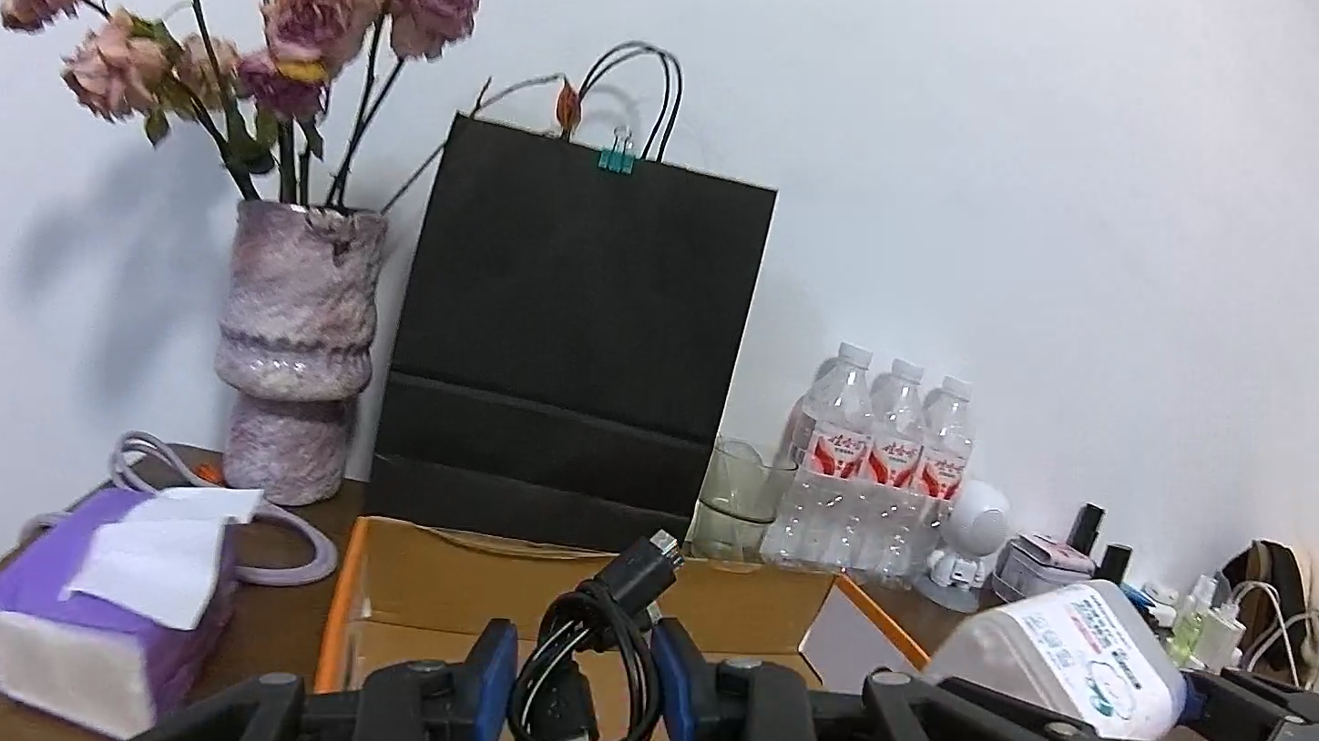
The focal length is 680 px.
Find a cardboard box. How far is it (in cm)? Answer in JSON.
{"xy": [415, 589], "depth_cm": 40.0}
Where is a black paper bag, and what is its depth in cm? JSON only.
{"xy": [577, 301], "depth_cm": 49.1}
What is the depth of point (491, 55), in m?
0.511
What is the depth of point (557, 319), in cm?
49.3
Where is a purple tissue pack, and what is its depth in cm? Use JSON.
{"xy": [81, 659], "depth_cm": 22.7}
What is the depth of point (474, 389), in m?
0.501
